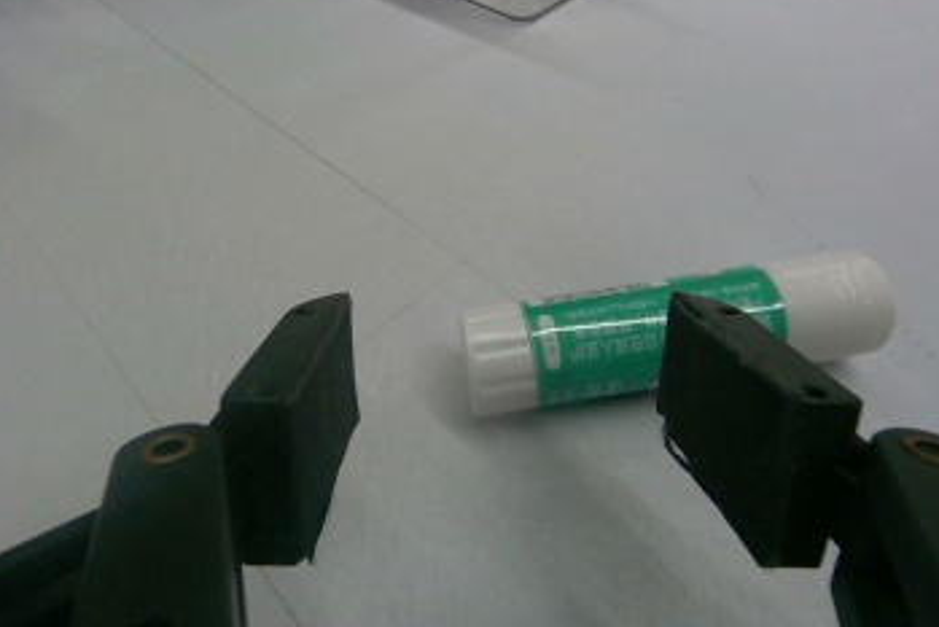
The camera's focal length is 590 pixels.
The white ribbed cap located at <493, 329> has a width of 1.5 cm.
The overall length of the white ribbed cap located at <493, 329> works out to 2.4 cm.
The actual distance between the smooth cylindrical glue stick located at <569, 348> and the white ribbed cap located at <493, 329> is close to 1.7 cm.
